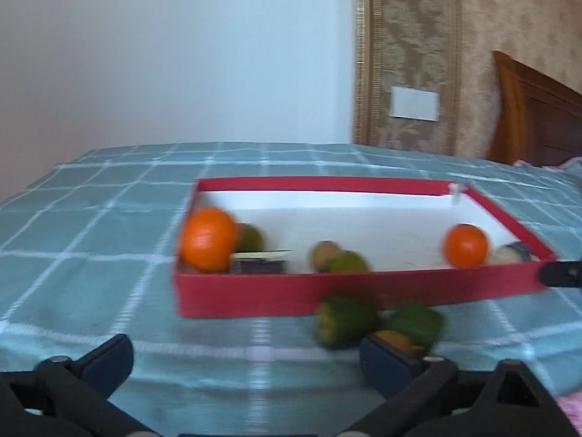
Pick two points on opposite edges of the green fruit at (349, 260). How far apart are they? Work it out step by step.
True span ≈ 2.5 cm
Endpoints: (327, 262), (365, 260)
Span in pixels = √((365 - 327)² + (262 - 260)²) = 38 px
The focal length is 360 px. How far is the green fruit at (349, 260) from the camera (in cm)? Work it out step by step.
Depth = focal length × true span / span in pixels = 360 × 2.5 / 38 = 23.7 cm
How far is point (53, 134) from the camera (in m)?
0.795
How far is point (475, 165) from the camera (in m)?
0.646
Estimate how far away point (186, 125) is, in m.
0.879
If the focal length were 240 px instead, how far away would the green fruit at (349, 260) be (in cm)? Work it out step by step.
Depth = focal length × true span / span in pixels = 240 × 2.5 / 38 = 15.8 cm
